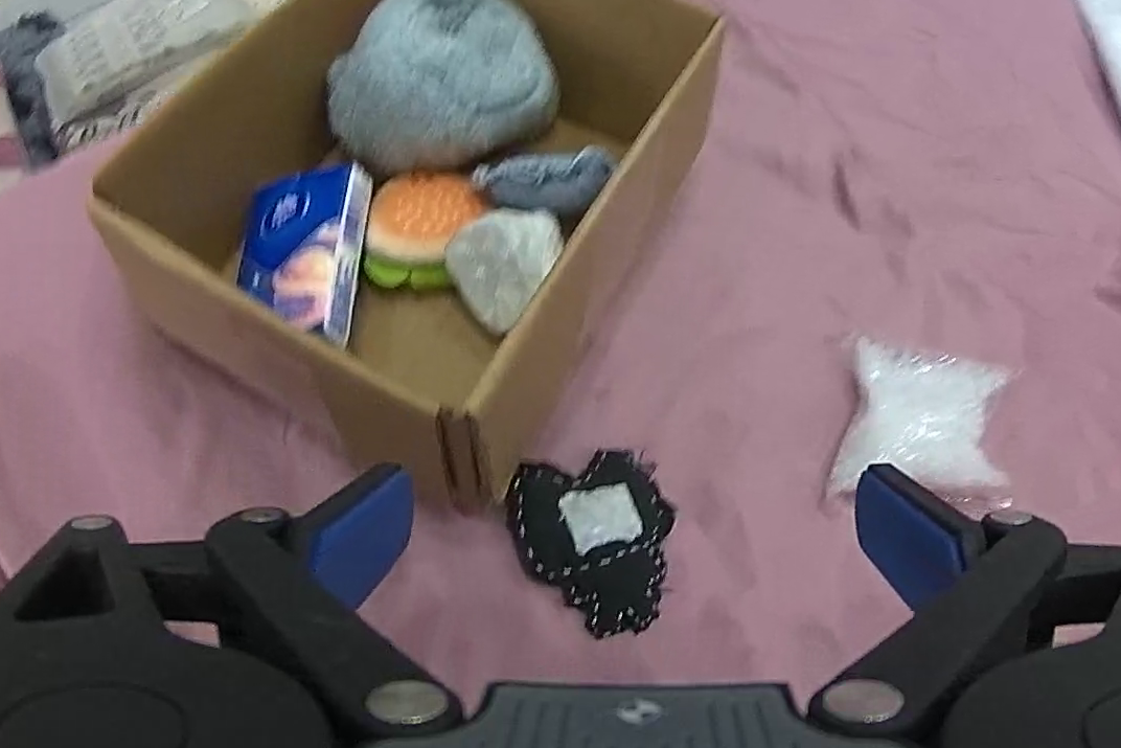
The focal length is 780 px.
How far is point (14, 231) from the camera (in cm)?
28.7
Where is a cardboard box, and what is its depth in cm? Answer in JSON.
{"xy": [397, 409], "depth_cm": 19.4}
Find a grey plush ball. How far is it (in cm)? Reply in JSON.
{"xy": [444, 78], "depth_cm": 28.3}
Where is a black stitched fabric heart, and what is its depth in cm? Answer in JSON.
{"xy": [590, 537], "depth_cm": 25.8}
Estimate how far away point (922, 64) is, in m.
0.45
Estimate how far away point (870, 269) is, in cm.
35.1
